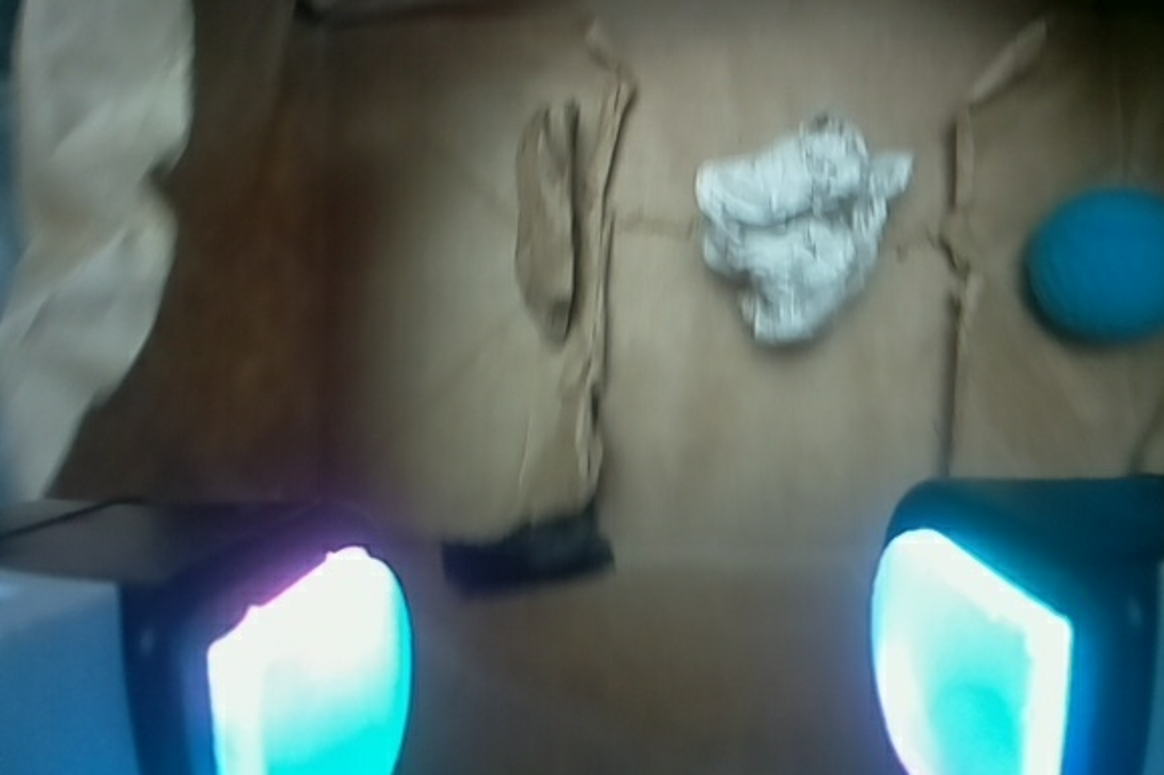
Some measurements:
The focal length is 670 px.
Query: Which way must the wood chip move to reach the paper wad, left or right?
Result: right
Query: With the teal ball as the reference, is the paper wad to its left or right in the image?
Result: left
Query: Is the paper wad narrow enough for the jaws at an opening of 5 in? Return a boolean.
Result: true
